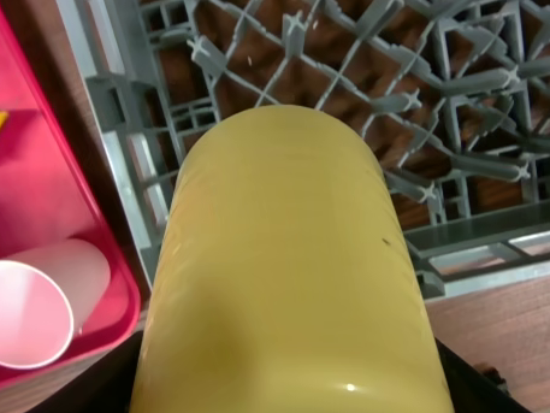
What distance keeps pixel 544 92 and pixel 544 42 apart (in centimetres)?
3.3

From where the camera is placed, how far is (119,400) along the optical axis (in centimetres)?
7.2

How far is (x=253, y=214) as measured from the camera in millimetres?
79

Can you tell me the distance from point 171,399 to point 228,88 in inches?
10.35

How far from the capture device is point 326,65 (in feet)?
0.93

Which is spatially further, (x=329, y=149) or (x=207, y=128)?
(x=207, y=128)

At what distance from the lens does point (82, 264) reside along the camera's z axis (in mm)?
283

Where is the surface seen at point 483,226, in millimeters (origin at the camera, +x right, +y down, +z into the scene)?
(148, 15, 274)

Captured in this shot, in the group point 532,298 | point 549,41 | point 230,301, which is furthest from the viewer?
point 532,298

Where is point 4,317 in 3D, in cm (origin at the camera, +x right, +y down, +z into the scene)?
(-18.8, 7.7, 27.1)

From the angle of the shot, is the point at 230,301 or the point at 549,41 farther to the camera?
the point at 549,41

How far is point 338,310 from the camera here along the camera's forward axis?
0.215 ft

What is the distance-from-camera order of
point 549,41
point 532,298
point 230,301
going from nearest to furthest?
point 230,301 → point 549,41 → point 532,298

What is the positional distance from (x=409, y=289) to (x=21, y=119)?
1.084 ft

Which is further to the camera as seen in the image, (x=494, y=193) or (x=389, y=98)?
(x=494, y=193)

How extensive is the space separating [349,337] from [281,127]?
58mm

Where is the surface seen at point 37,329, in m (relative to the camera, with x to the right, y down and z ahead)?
(-0.172, 0.089, 0.283)

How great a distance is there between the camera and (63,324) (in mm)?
290

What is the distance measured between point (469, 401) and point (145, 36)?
0.28m

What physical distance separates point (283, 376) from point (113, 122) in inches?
7.76

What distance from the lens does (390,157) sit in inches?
11.57

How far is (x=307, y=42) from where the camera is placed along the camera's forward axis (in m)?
0.28

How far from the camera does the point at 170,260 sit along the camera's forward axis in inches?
3.27
